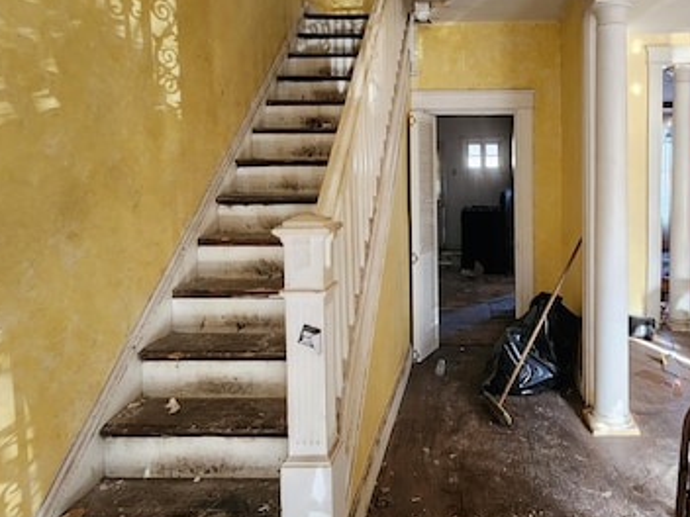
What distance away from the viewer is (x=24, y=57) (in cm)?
174

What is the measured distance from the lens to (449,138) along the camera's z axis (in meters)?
8.33

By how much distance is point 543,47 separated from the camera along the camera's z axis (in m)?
3.49

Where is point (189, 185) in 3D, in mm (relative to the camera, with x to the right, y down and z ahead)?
(-704, -371, 2611)

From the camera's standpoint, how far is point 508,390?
3.15m

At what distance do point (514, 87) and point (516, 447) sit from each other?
2518 millimetres

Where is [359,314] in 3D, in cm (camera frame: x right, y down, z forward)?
(9, 22, 218)

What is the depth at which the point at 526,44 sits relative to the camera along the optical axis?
3.51m

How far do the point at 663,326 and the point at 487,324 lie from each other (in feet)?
5.33

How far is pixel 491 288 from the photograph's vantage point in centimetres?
620

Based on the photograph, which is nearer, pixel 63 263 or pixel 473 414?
pixel 63 263

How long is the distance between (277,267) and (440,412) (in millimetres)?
1435

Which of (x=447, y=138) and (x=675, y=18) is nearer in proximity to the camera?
(x=675, y=18)

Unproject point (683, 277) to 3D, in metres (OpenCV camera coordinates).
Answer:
(3.07, 0.19, 4.08)

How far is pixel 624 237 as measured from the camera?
2.55 meters

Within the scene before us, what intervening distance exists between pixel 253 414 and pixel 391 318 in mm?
1170

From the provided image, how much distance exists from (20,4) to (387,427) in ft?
8.06

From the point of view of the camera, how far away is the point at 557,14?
330 cm

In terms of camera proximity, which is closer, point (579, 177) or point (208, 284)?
point (208, 284)

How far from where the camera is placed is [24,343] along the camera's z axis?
183 centimetres

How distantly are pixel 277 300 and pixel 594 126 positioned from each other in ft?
6.21

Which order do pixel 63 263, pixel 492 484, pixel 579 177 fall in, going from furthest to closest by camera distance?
pixel 579 177 > pixel 492 484 > pixel 63 263

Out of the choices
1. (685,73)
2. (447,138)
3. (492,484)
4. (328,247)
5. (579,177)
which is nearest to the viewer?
(328,247)
